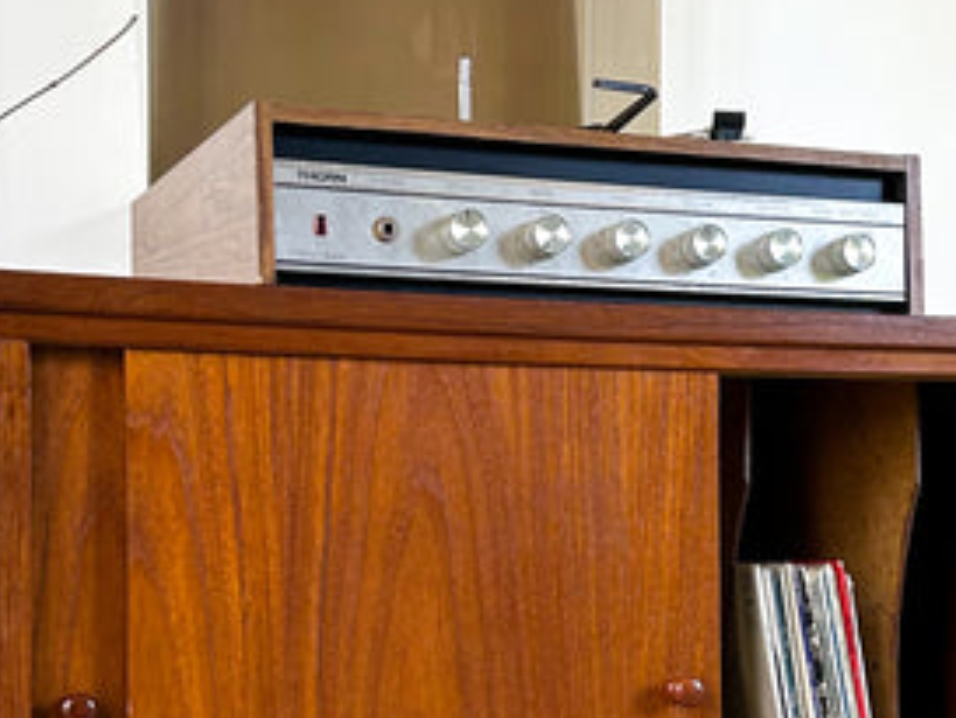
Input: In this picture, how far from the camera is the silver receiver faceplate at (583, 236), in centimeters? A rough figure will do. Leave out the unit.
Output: 190
